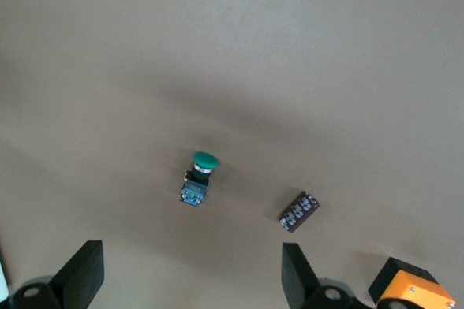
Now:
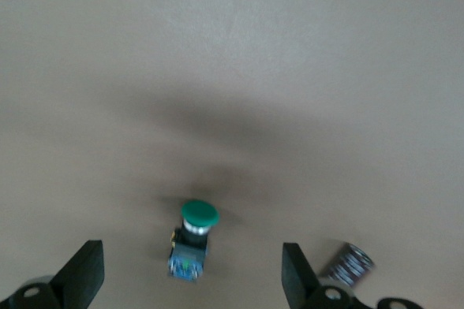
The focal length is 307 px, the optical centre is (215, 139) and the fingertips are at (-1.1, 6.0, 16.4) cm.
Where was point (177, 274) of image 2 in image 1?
[186, 200]
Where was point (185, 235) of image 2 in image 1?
[194, 174]
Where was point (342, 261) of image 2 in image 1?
[299, 202]
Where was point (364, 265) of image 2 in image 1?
[312, 204]
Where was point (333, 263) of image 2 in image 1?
[293, 203]
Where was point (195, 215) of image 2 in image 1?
[202, 161]
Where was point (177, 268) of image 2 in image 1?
[186, 196]
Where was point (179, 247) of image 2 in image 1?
[189, 182]
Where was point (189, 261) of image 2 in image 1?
[196, 192]
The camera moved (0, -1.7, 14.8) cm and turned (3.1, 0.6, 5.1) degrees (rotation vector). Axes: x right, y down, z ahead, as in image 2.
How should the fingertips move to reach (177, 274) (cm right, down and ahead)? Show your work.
Match in image 1: (186, 200)
Lens distortion: small
With the camera's turn undone = (186, 200) rotated by (-3.1, -0.6, -5.1) degrees = (189, 220)
Shift in y = 220 - 274 = -54 px
Pixels from centre = 220 - 139 = 81 px
Depth = (focal length * move down - pixels from centre * move ahead) / shift = (307 * (-1.7) - 81 * 14.8) / (-54) = (-521.9 - 1198.8) / (-54) = -1720.7 / (-54) = 31.9 cm
Right of the camera ~ -4.0 cm
Down from the camera ~ 14.2 cm
From the fingertips = (right, down, depth) - fingertips = (-4.0, 14.2, 31.9) - (-1.1, 6.0, 16.4) = (-2.9, 8.2, 15.5) cm
Would closing now pinch that exact spot? no
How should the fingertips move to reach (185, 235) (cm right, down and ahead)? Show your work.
Match in image 1: (194, 174)
Lens distortion: small
With the camera's turn undone = (194, 174) rotated by (-3.1, -0.6, -5.1) degrees = (195, 193)
Shift in y = 193 - 235 = -42 px
Pixels from centre = 193 - 139 = 54 px
Depth = (focal length * move down - pixels from centre * move ahead) / shift = (307 * (-1.7) - 54 * 14.8) / (-42) = (-521.9 - 799.2) / (-42) = -1321.1 / (-42) = 31.5 cm
Right of the camera = (x - centre x) * depth / focal length = (185 - 215) * 31.5 / 307 = -3.1 cm
Down from the camera = (y - centre y) * depth / focal length = (235 - 139) * 31.5 / 307 = 9.9 cm
From the fingertips = (right, down, depth) - fingertips = (-3.1, 9.9, 31.5) - (-1.1, 6.0, 16.4) = (-2.0, 3.9, 15.1) cm
Would closing now pinch that exact spot? no
